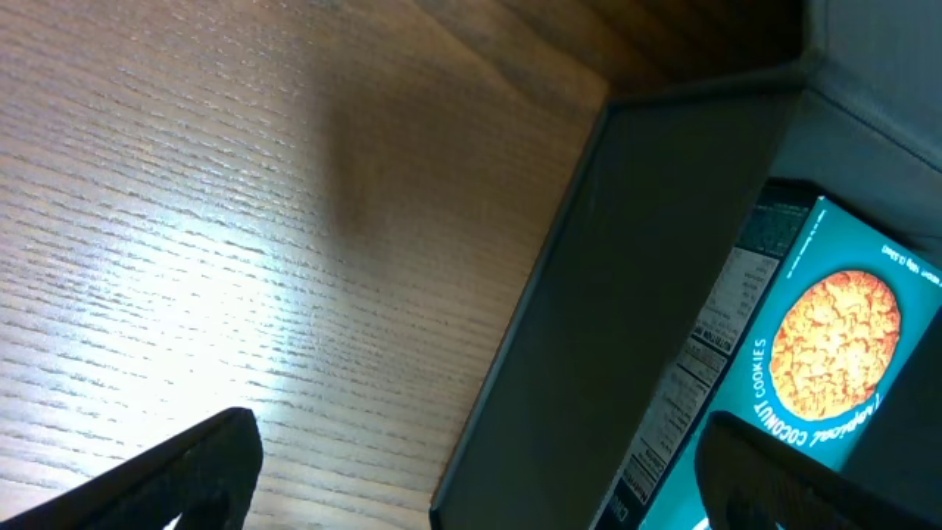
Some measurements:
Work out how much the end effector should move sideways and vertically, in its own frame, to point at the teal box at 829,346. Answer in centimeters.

It's 12.8 centimeters to the right and 2.9 centimeters down.

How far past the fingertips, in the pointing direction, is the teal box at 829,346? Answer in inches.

The teal box at 829,346: 2.8 inches.

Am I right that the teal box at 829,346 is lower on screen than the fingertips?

No.

